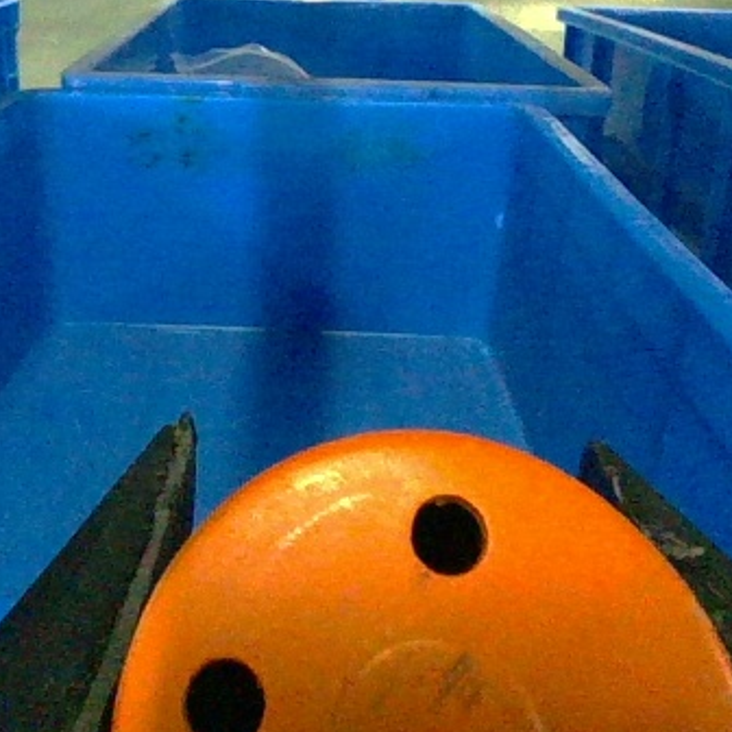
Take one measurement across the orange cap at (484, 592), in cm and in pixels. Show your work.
Actual size ≈ 4.0 cm
Edge pixels: (155, 592), (689, 592)
Size in pixels = 689 − 155 = 534 px
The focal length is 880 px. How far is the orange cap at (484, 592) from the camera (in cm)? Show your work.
Distance from the camera = focal length × actual size ÷ size in pixels = 880 × 4.0 ÷ 534 = 6.6 cm
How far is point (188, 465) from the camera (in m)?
0.097
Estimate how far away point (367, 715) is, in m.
0.061
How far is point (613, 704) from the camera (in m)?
0.061
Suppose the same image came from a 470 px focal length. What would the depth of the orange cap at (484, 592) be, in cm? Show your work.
Distance from the camera = focal length × actual size ÷ size in pixels = 470 × 4.0 ÷ 534 = 3.5 cm
